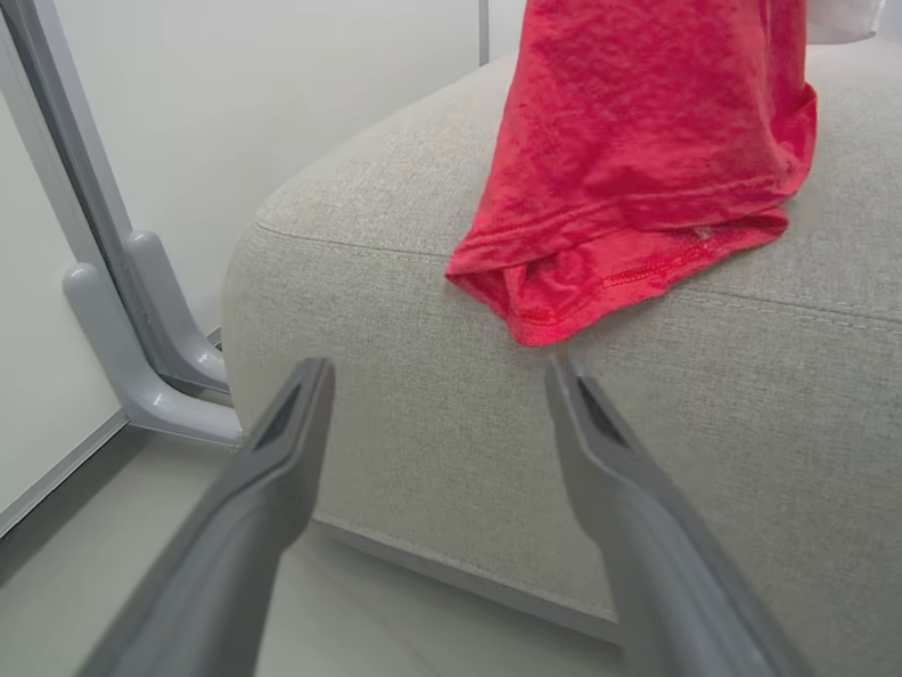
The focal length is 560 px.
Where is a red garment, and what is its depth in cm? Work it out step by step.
Position in the image: (654, 147)
Opposite edges: (509, 96), (801, 181)
Span in pixels = sqrt((801 - 509)^2 + (181 - 96)^2) = 304 px
Real span: about 14.2 cm
Depth = focal length * real span / span in pixels = 560 * 14.2 / 304 = 26.2 cm
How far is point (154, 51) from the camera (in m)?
0.558
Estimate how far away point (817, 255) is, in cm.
23.8
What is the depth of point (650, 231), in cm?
25.7
